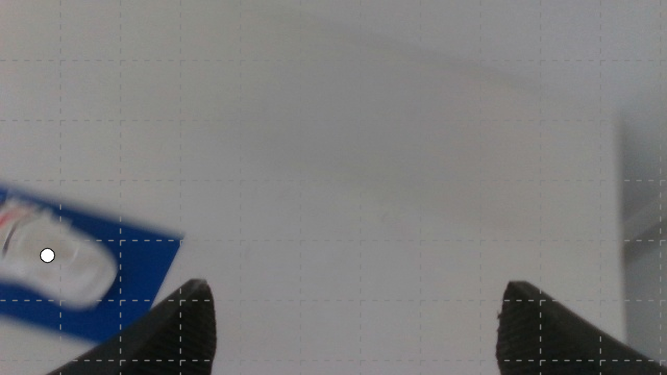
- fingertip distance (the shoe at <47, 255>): 0.341m
